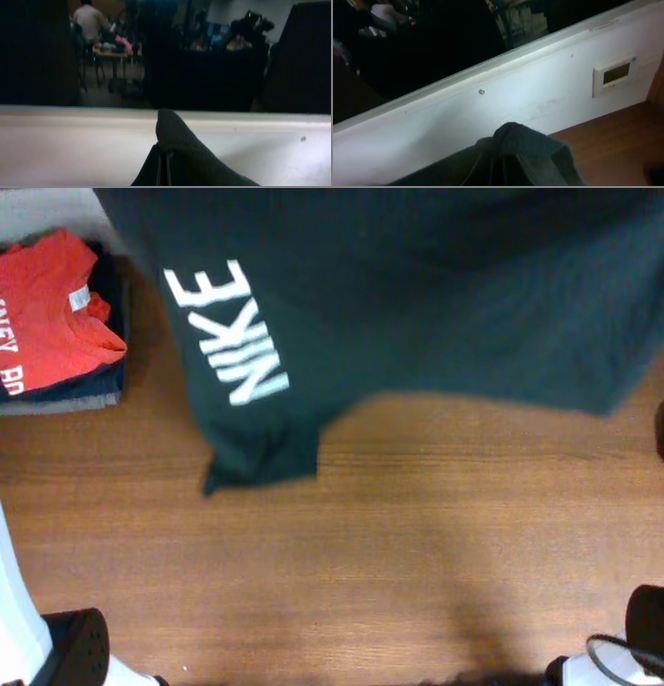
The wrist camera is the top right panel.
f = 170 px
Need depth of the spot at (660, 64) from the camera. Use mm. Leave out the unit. 545
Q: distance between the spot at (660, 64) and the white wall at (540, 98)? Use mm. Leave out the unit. 406
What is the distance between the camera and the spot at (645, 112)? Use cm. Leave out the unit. 62.4
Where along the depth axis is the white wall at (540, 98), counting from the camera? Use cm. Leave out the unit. 55.4
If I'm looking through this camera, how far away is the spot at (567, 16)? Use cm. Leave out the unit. 44.5
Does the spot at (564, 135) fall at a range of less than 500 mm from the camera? no
